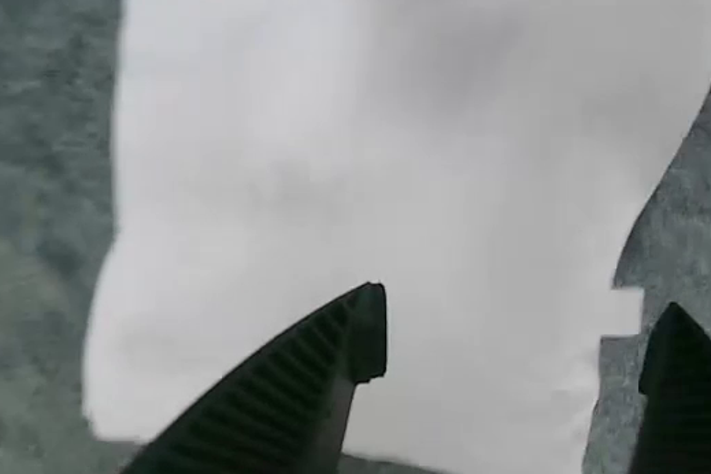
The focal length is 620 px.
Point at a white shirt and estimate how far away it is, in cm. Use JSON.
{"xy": [392, 147], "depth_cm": 17.7}
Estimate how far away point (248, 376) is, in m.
0.099
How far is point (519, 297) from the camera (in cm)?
19.2
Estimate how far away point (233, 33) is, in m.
0.167
